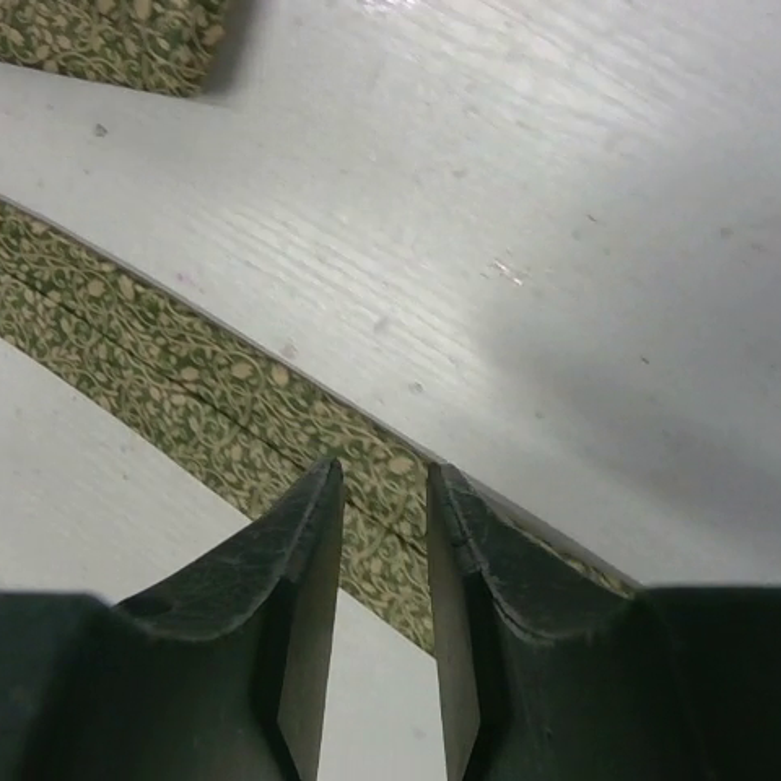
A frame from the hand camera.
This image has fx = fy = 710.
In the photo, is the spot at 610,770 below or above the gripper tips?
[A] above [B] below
B
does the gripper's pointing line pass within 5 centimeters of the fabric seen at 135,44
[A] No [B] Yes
A
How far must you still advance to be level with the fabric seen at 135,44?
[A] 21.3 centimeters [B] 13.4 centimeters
B
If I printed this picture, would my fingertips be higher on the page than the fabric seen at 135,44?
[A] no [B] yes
A
